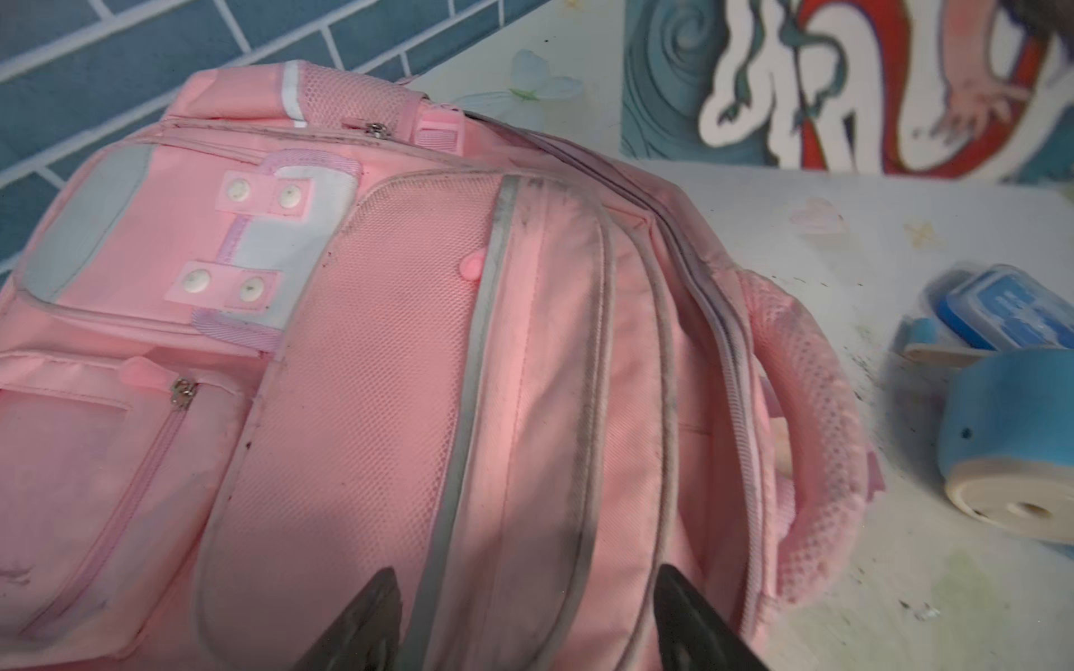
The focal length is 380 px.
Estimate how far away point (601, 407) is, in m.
0.136
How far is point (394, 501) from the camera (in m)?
0.137
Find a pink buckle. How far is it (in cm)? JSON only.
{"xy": [210, 285], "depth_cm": 20.4}
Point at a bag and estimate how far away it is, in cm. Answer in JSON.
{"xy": [375, 334], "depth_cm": 16.7}
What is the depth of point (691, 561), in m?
0.134
